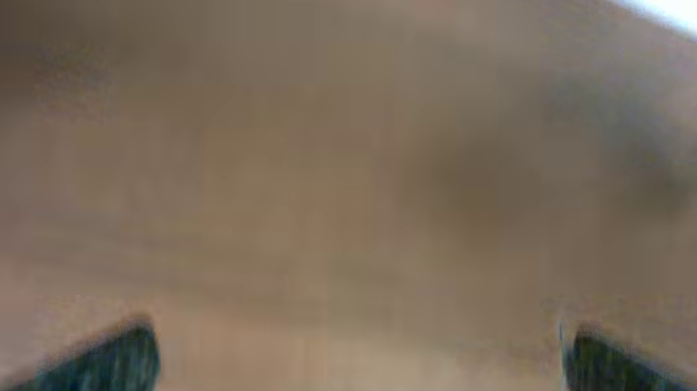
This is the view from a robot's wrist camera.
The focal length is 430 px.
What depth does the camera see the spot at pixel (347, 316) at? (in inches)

~11.4 inches

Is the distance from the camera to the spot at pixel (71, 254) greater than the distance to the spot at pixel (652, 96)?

nope

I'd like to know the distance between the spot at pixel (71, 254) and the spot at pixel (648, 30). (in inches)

~23.1 inches

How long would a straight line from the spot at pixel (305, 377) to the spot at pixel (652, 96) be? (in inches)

~17.5 inches

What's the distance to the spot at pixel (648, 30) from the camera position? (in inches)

~18.2 inches

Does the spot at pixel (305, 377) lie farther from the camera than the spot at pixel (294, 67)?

nope

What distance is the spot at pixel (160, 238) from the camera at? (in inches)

~10.8 inches

